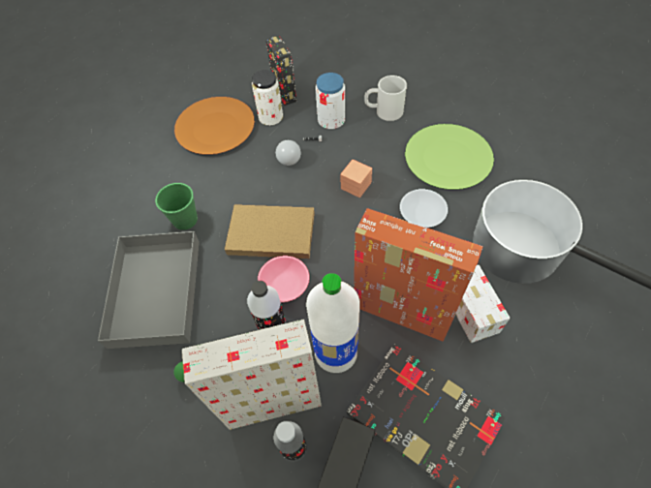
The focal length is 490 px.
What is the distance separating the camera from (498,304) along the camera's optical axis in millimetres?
972

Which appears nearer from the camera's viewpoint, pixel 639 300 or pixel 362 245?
pixel 362 245

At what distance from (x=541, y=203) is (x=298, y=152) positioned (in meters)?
0.592

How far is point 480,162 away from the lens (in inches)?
49.45

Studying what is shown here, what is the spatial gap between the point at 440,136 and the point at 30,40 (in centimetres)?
139.6

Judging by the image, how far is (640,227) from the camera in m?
1.146

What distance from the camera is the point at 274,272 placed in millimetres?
1110

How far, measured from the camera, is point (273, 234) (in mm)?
1144

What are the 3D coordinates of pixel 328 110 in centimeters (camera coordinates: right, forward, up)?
(0.9, 129.1, 35.2)

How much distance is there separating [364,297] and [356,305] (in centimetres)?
20.2

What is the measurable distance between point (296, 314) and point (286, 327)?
1.129 ft

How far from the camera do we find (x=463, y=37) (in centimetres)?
154.2

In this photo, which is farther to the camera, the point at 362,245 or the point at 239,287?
the point at 239,287

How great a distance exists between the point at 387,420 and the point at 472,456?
159 millimetres

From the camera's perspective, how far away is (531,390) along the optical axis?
957 millimetres

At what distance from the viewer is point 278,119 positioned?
1.358 m

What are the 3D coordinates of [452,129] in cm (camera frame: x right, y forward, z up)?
(34.1, 131.7, 30.8)

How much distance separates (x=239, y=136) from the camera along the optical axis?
4.388 ft

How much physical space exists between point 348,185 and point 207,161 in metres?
0.393

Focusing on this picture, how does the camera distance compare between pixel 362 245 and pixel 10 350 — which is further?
pixel 10 350

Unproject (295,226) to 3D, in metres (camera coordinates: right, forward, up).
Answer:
(-0.070, 1.154, 0.043)
